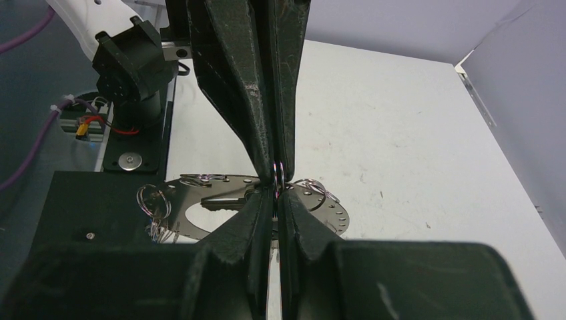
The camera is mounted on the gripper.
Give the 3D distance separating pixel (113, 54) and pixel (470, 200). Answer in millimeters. 621
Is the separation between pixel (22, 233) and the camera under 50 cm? yes
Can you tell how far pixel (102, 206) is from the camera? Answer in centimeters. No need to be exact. 36
